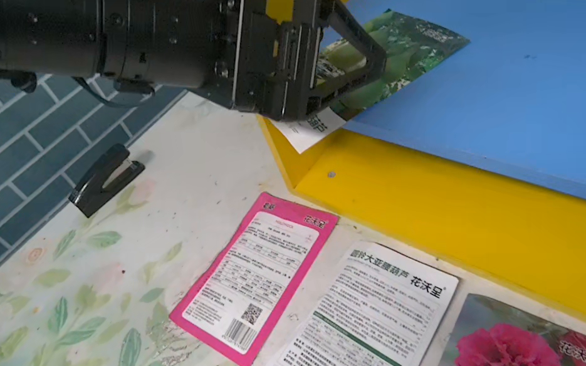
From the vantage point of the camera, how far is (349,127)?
34.5 cm

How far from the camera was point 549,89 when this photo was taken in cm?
29.5

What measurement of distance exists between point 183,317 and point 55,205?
394mm

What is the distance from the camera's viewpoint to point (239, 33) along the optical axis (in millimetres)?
208

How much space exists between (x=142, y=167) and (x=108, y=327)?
0.246 m

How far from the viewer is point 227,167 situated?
23.10 inches

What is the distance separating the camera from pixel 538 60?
1.044 feet

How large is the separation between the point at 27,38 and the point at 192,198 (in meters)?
0.392

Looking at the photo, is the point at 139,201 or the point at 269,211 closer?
the point at 269,211

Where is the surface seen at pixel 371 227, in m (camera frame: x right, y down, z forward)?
(0.084, 0.045, 0.444)

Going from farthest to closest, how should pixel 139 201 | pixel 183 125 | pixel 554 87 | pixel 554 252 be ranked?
pixel 183 125 > pixel 139 201 > pixel 554 252 > pixel 554 87

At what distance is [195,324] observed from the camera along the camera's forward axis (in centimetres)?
43.7

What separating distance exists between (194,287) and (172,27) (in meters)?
0.312

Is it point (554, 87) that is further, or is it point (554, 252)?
point (554, 252)

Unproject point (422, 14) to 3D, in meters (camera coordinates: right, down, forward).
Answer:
(0.128, -0.154, 0.409)

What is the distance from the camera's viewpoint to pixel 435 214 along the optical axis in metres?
0.425

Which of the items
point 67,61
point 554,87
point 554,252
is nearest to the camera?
point 67,61

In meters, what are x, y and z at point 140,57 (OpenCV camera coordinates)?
(-0.073, -0.057, 0.209)

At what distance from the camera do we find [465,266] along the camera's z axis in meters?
0.382

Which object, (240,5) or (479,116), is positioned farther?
(479,116)

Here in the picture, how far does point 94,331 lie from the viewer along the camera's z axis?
47.3 centimetres

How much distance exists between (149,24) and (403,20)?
28.4 cm

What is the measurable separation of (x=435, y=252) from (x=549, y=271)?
96 mm
